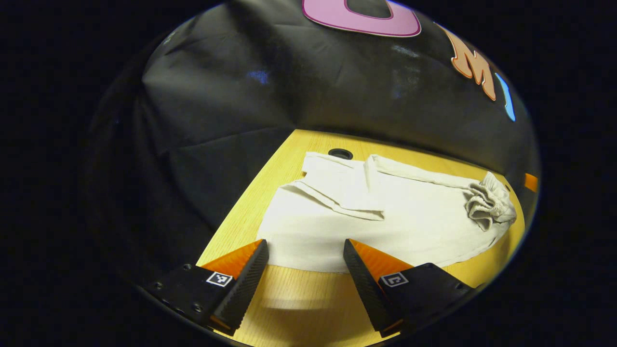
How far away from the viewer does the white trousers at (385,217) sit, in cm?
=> 20.0cm
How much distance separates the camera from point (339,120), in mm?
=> 365mm
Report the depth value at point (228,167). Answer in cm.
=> 36.8cm
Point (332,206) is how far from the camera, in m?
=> 0.210m
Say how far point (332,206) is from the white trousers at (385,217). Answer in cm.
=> 8.3cm
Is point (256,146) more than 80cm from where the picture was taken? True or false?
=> false
